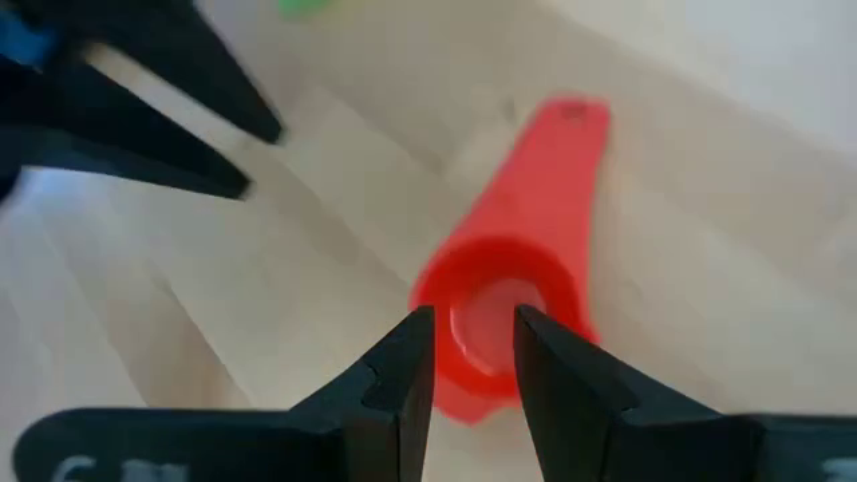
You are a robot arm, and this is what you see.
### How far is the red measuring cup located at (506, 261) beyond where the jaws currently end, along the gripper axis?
About 6.4 cm

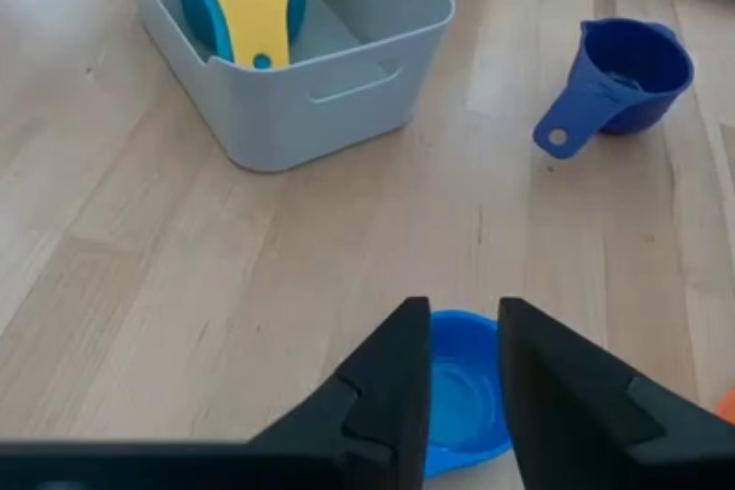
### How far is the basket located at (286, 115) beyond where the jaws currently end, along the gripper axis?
About 21.1 cm

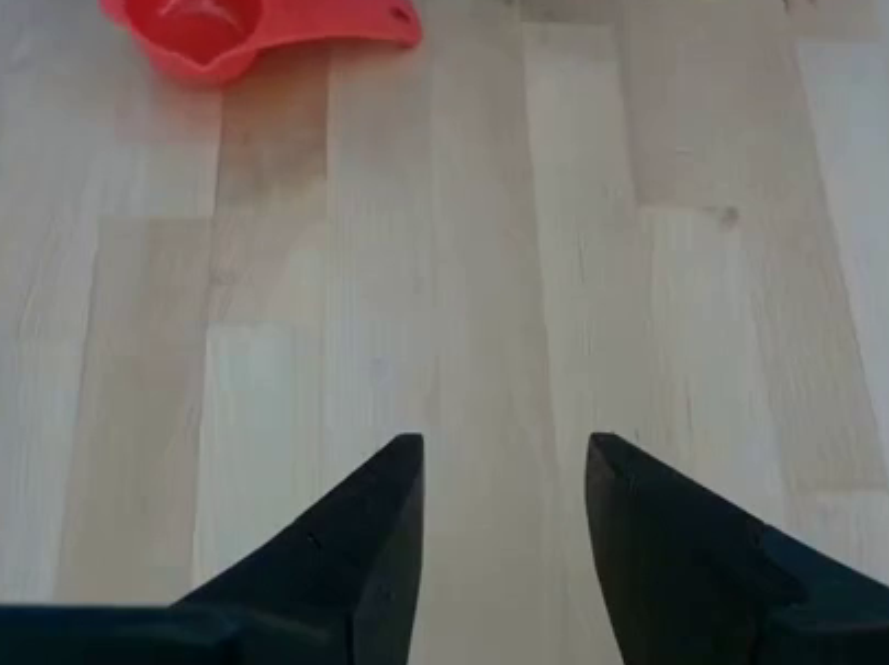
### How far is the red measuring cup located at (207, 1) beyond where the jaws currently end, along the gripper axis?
About 24.7 cm

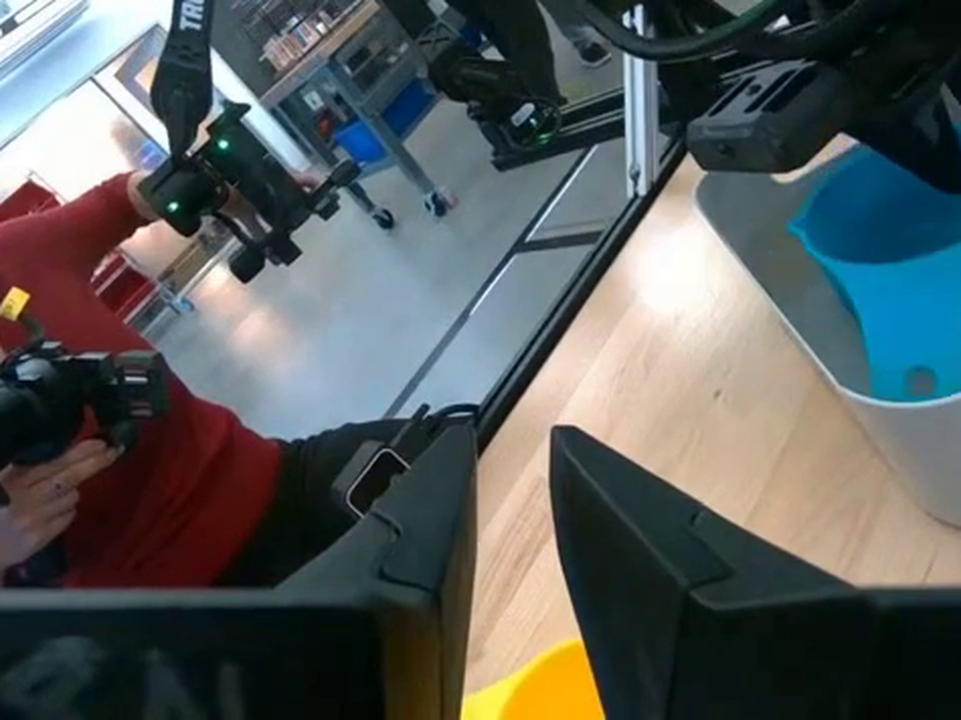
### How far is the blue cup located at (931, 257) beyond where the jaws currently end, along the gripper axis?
About 14.1 cm

